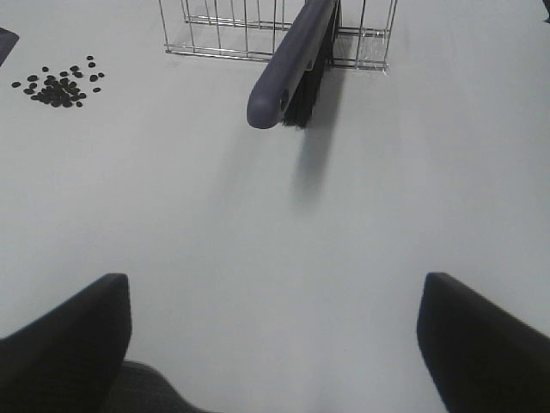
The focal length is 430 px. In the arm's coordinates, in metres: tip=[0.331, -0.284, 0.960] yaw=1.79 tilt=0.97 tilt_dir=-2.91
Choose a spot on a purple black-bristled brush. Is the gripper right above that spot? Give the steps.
Purple black-bristled brush: pixel (296, 60)
Going straight down, the gripper lands: below the picture
Gap right in the picture ≈ 0.020 m
Gap up in the picture ≈ 0.257 m
Picture right, in the arm's axes = (cos(yaw), sin(yaw)) = (cos(1.79), sin(1.79)) = (-0.217, 0.976)
Picture up, in the arm's axes = (-sin(yaw), cos(yaw)) = (-0.976, -0.217)
Move = gap right * picture right + gap up * picture up = 0.020 * (-0.217, 0.976) + 0.257 * (-0.976, -0.217) = (-0.255, -0.036) m
Target = tip + move = (0.331, -0.284) + (-0.255, -0.036) = (0.076, -0.320) m
Length of the move = sqrt((-0.255)^2 + (-0.036)^2) = 0.258 m
Lined up (within 0.02 m)? 0.258 >= 0.02, so no
